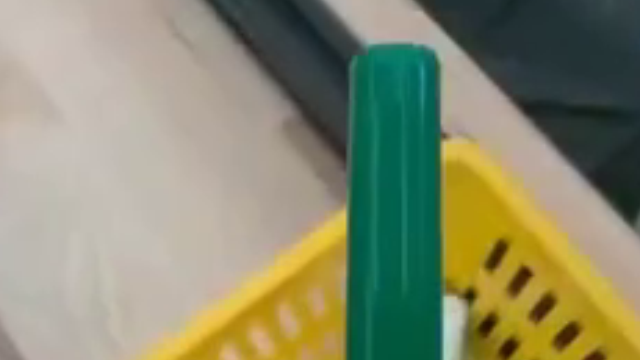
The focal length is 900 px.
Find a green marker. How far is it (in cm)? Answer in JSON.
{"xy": [397, 206], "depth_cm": 10.0}
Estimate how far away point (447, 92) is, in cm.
24.0
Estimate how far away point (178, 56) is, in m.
0.251
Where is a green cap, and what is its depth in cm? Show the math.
Position in the image: (397, 142)
Edge pixels: (350, 256), (441, 256)
Size in the image = 441 − 350 = 91 px
Physical size ≈ 1.0 cm
Distance from the camera = focal length × physical size ÷ size in the image = 900 × 1.0 ÷ 91 = 9.9 cm
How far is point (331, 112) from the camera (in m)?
0.226
